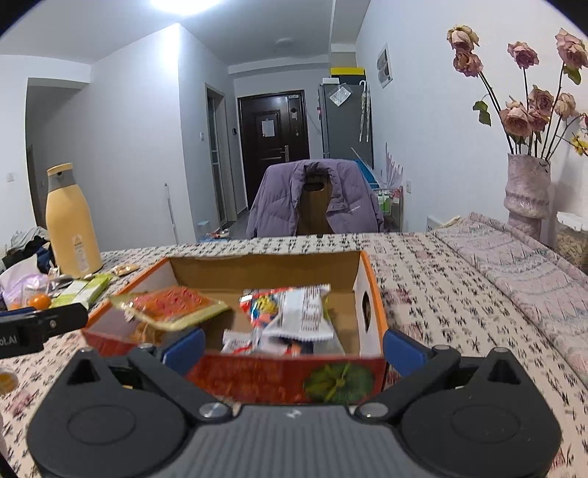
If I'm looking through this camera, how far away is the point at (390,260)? 53.3 centimetres
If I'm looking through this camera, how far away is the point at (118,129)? 233.6 centimetres
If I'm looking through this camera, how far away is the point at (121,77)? 208.6 centimetres
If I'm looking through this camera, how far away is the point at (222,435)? 4.7 centimetres
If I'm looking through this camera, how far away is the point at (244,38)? 268.0 centimetres
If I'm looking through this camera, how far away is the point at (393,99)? 178.7 centimetres
